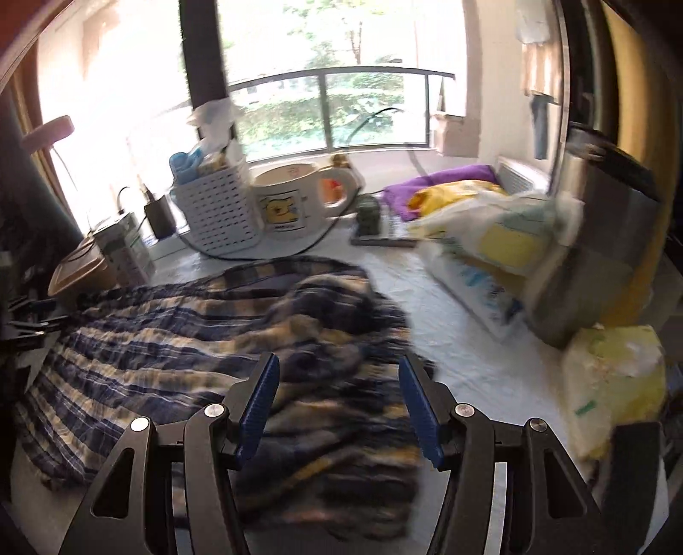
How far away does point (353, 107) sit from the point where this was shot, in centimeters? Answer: 150.2 cm
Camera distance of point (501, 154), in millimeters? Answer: 1512 mm
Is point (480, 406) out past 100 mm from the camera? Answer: yes
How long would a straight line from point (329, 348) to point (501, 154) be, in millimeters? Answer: 2148 mm
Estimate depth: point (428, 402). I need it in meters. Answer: 0.076 m
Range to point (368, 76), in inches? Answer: 52.7 in
